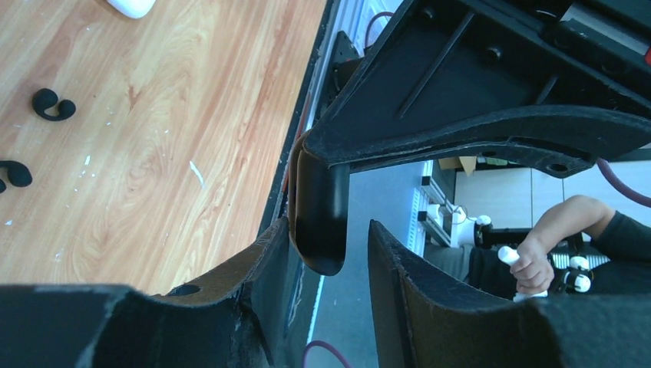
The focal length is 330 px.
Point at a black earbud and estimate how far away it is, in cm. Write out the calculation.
Pixel: (46, 99)
Endpoints: (45, 119), (58, 96)
Size in the image = sqrt((58 - 45)**2 + (119 - 96)**2) = 26 px
Real size ~ 2.1 cm
Distance from the camera = focal length * real size / size in the image = 330 * 2.1 / 26 = 26.7 cm
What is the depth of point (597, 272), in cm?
91.5
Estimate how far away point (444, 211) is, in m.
1.07
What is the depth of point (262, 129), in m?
0.46
